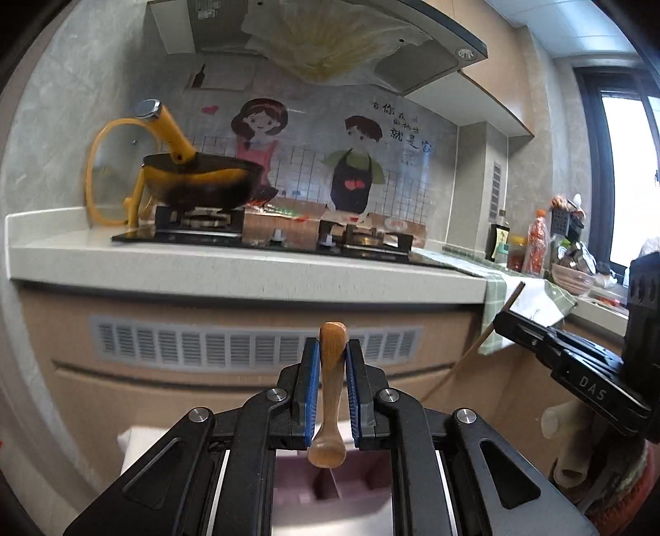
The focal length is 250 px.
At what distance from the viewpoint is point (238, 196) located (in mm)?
504

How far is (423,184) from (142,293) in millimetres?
1099

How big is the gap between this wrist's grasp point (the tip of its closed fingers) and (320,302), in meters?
0.25

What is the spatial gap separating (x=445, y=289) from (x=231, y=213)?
1.520 feet

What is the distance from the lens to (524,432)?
595 millimetres

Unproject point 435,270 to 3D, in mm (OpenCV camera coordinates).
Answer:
(187, -14, 427)

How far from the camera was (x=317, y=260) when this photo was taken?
336mm

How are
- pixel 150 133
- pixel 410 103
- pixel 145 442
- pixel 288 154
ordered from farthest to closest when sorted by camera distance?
pixel 410 103
pixel 288 154
pixel 150 133
pixel 145 442

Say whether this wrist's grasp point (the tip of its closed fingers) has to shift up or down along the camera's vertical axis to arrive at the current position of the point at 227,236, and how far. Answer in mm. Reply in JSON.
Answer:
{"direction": "up", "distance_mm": 121}

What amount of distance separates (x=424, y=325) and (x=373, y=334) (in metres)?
0.12

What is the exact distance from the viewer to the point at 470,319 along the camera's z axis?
517 mm

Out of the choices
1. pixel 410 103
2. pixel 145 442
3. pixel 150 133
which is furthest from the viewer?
pixel 410 103

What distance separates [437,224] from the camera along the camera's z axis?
1.11 metres

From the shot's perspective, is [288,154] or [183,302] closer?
[183,302]

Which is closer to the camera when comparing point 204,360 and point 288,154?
point 204,360

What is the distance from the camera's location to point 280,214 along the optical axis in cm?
86.3

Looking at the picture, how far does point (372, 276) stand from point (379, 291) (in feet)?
0.09

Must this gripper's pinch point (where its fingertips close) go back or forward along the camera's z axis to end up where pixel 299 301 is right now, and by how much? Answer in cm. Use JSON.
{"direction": "forward", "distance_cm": 20.8}

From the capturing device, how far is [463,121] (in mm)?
933

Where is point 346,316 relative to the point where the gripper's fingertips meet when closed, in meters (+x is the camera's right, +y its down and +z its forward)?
(0.024, 0.024, 0.267)

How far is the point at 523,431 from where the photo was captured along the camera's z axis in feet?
1.96

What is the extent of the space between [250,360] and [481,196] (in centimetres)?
108.9

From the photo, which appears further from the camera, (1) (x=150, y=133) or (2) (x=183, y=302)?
(1) (x=150, y=133)

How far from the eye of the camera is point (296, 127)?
2.609 ft

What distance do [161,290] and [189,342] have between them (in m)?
0.09

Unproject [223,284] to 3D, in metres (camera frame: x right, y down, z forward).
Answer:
(-0.134, 0.007, 0.296)

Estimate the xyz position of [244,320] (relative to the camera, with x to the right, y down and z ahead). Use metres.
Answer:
(-0.123, 0.060, 0.343)
